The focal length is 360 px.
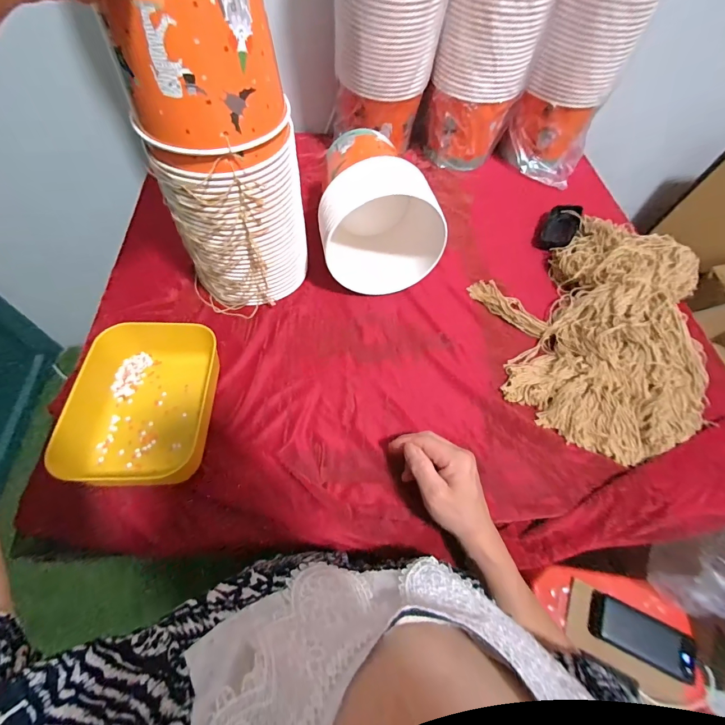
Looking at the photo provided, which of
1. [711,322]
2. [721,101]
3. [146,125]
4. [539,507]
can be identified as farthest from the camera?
[711,322]

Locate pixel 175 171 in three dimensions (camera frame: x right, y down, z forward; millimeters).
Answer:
(-191, -195, 369)

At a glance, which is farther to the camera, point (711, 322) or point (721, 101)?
point (711, 322)

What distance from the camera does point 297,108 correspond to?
2.432ft

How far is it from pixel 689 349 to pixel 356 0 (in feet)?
2.206

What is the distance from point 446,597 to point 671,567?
58.9 cm

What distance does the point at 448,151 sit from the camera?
0.722m

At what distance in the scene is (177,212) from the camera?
42.1 cm

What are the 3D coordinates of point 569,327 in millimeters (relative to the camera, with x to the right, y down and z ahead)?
(300, -50, 521)

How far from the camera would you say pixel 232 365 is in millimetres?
491

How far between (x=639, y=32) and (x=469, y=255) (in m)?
0.416

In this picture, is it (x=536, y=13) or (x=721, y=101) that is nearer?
(x=536, y=13)

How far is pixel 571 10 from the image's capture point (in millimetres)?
557

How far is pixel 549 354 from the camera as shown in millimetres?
521

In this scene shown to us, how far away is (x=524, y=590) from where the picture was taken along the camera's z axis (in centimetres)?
37.4

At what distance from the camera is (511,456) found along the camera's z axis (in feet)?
1.467

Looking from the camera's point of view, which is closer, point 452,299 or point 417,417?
point 417,417

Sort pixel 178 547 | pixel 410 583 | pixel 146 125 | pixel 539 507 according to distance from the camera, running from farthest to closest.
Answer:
pixel 539 507 > pixel 178 547 > pixel 146 125 > pixel 410 583

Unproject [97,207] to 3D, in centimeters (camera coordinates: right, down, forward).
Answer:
(-58.2, -33.9, 78.9)

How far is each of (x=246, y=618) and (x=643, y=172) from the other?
4.915 ft

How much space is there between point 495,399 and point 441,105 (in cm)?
55.2

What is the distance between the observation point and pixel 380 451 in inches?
17.37

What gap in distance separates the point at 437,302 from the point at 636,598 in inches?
27.10
